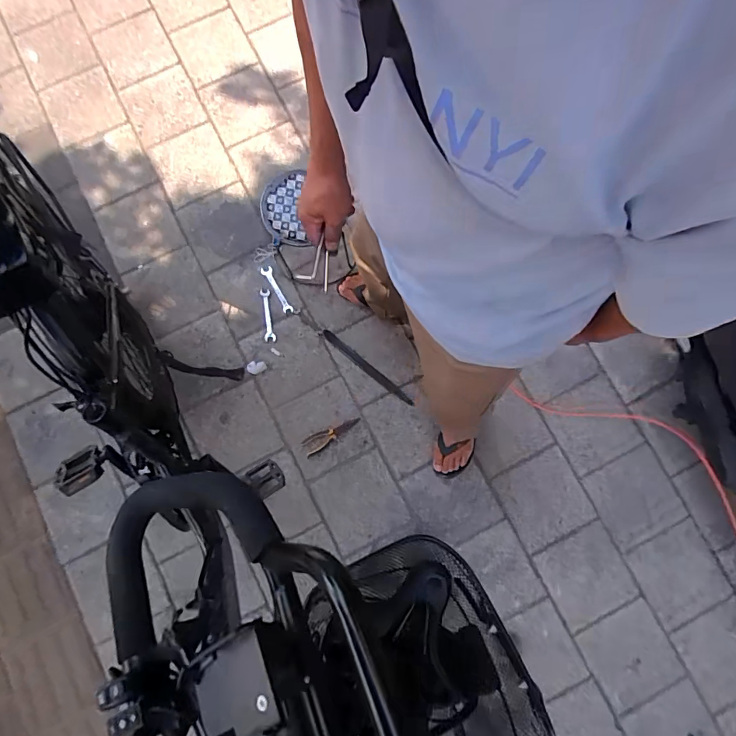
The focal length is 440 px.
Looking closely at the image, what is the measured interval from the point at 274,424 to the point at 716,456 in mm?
1213

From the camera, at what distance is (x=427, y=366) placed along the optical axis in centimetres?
74.4

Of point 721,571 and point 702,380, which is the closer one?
point 702,380

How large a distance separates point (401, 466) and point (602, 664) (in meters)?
0.807

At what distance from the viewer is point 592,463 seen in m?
1.359

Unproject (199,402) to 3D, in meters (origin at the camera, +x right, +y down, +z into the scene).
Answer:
(-0.529, 0.109, 1.384)

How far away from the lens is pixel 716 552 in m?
1.301

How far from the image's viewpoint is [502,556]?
1.306 meters

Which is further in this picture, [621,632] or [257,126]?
[257,126]

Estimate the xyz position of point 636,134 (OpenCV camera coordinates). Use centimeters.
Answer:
(10.0, -8.7, 16.4)

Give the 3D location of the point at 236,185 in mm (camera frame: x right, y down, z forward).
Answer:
(-442, -612, 1477)

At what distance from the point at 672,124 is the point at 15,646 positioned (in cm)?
178.1

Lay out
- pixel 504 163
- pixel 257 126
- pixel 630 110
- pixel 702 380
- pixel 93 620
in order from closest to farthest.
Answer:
pixel 630 110
pixel 504 163
pixel 702 380
pixel 93 620
pixel 257 126

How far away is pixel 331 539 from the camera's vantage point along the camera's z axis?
131.7 cm

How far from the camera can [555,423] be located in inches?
54.06

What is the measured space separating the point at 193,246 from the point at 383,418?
845 mm

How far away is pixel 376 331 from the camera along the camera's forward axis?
1412mm

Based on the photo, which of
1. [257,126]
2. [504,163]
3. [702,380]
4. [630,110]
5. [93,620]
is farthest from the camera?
[257,126]

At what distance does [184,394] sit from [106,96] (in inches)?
42.74

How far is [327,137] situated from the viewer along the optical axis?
0.579 meters

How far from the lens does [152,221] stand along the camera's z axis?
1464 millimetres

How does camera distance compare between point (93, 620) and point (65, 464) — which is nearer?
point (65, 464)

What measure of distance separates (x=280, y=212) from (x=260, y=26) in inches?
34.75
